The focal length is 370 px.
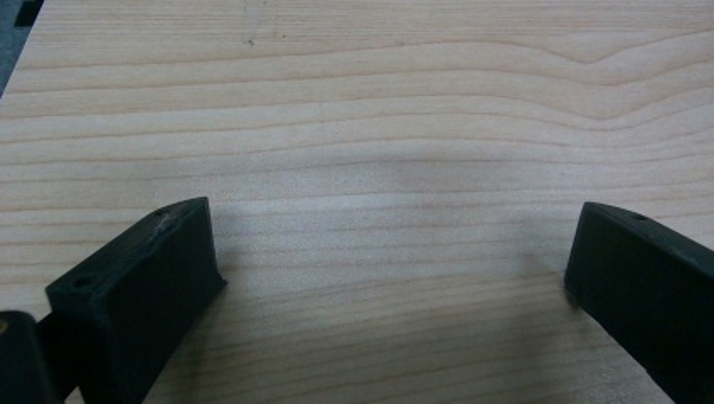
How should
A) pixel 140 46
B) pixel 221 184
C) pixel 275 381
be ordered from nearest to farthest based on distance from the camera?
pixel 275 381
pixel 221 184
pixel 140 46

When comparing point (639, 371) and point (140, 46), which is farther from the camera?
point (140, 46)

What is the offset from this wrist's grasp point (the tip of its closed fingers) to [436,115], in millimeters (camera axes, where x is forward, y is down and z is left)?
(5, -35, -16)

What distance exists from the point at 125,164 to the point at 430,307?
0.324 feet

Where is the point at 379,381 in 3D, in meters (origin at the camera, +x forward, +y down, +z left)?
(0.086, 0.043, -0.006)

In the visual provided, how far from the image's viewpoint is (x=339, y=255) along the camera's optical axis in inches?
3.91

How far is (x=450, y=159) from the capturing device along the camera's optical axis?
111mm

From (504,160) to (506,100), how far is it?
2.4 centimetres

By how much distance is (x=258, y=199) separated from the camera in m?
0.106

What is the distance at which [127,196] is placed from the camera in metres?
0.106

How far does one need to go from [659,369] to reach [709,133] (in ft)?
0.309

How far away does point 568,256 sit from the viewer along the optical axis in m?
0.099

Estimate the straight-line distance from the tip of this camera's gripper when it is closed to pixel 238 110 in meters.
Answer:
0.061

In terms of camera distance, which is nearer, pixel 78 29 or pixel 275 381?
pixel 275 381

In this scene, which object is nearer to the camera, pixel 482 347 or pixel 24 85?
pixel 482 347

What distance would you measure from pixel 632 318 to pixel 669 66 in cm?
10.8

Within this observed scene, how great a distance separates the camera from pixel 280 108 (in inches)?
4.69

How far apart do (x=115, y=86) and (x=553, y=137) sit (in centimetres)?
14.5

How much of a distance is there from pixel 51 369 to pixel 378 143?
0.296 ft

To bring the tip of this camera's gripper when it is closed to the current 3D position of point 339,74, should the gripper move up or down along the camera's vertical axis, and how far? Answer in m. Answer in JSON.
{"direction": "up", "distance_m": 0.050}

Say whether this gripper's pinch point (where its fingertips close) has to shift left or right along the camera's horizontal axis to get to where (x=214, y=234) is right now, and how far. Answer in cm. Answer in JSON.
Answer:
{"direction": "left", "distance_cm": 5.0}

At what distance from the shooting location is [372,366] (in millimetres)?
88

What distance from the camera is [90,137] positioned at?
0.114 m

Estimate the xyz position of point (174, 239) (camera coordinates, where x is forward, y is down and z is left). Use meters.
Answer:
(0.067, 0.007, 0.033)

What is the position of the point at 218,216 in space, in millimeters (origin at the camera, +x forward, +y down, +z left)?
(104, 4, 39)

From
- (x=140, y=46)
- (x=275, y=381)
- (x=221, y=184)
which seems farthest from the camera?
(x=140, y=46)

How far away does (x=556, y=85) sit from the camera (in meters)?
0.123
